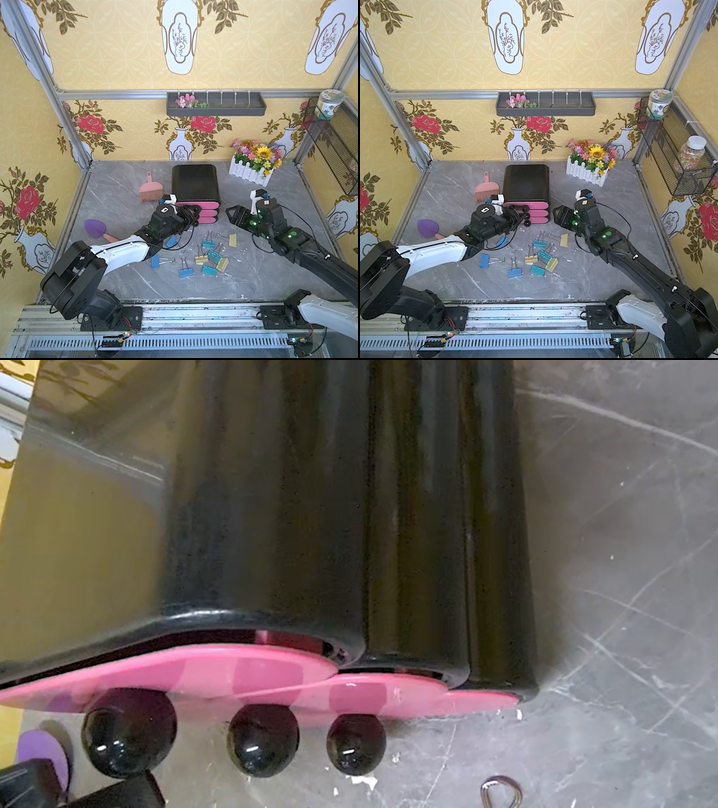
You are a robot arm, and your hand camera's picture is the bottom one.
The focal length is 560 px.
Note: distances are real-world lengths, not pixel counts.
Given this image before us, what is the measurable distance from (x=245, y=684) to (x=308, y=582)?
7.0cm

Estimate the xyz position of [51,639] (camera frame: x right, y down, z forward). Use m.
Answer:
(-0.100, 0.017, 0.189)

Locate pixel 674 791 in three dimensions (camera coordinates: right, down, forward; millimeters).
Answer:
(128, 78, 218)

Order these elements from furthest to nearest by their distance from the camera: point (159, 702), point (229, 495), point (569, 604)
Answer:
point (569, 604) > point (159, 702) > point (229, 495)

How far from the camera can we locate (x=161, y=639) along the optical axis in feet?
0.54

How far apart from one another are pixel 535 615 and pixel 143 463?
191 mm

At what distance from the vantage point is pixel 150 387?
0.18 meters

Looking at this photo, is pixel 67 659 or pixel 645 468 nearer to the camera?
pixel 67 659

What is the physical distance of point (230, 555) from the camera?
147mm

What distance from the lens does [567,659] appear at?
0.26 metres

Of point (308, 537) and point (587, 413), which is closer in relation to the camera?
point (308, 537)

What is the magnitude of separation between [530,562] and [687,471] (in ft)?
0.27

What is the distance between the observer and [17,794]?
0.17m

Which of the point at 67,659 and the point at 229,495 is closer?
the point at 229,495

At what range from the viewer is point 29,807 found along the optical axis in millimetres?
171

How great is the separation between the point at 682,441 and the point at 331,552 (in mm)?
189

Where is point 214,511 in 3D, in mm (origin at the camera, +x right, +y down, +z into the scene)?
(-38, -18, 152)

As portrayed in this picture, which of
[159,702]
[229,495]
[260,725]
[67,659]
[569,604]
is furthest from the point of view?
[569,604]

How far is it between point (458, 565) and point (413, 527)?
0.99 inches

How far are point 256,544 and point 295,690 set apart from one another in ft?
0.28

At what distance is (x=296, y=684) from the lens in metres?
0.21

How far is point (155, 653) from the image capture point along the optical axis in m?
0.17

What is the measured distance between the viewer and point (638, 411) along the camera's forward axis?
0.27 meters
